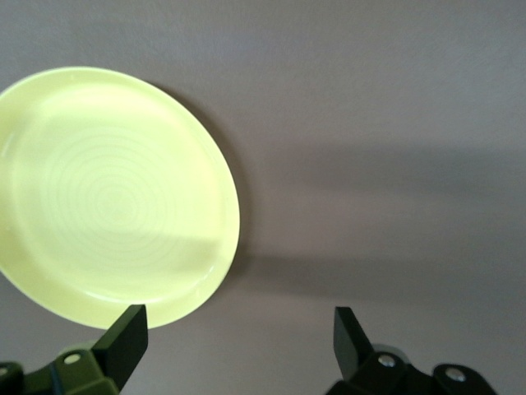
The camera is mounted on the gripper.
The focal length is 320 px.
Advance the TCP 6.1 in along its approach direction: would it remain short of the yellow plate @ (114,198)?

no

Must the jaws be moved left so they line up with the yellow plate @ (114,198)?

yes

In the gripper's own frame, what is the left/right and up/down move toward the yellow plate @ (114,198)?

left by 3.8 in, up by 2.1 in

